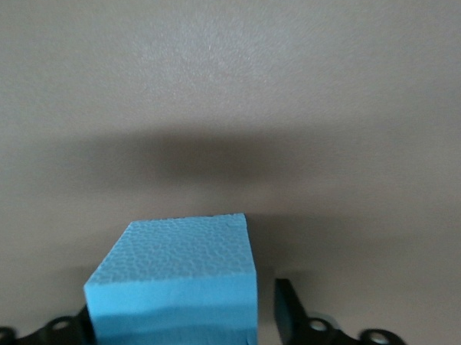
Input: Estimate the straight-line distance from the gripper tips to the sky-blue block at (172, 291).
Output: 69 millimeters.
